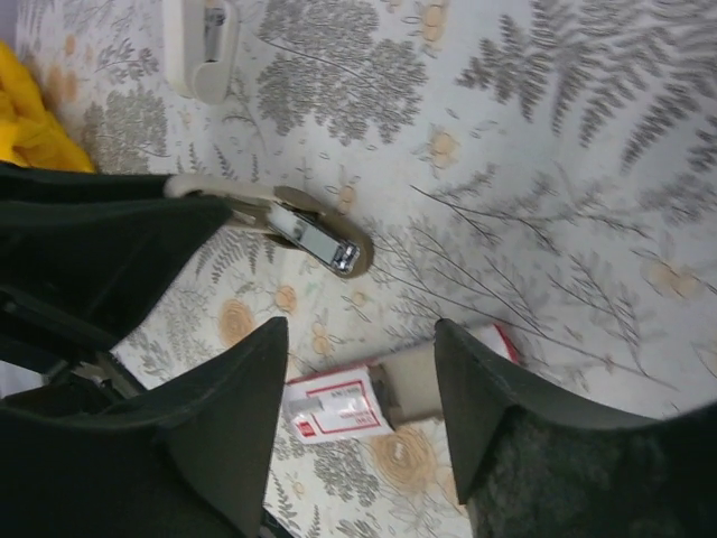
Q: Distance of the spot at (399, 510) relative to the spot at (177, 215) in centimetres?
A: Roughly 19.3 cm.
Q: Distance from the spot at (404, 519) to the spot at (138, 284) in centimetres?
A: roughly 18.6 cm
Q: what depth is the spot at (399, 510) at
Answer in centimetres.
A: Close to 24.1 cm.
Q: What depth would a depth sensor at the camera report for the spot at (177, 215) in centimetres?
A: 19.6 cm or so.
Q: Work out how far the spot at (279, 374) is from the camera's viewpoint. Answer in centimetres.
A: Looks like 13.4 cm.
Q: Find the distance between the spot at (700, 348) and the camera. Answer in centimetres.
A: Approximately 15.6 cm.
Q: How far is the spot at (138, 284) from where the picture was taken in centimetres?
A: About 19.8 cm from the camera.
